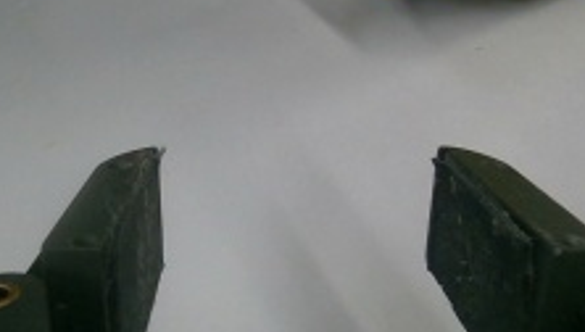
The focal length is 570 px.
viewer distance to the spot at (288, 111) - 20.0 centimetres.
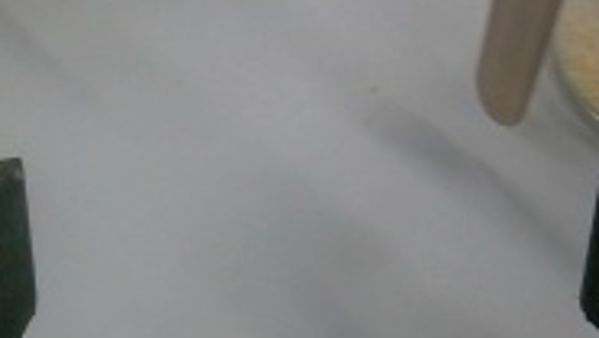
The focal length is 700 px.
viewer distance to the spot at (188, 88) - 22.2 centimetres.
